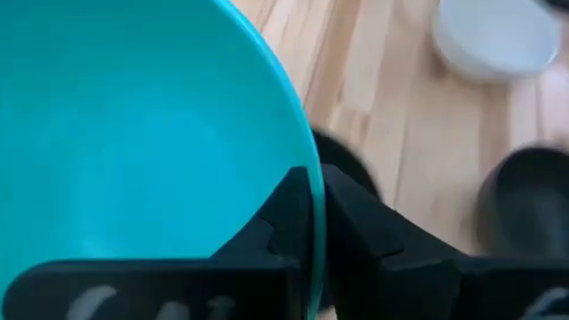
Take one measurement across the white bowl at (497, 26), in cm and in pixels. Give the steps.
Actual size ≈ 14.6 cm
Edges: (438, 8), (557, 52)
Size in the image = √((557 − 438)² + (52 − 8)²) = 127 px
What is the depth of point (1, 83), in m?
0.128
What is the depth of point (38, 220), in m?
0.145
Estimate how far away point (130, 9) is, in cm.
12.0
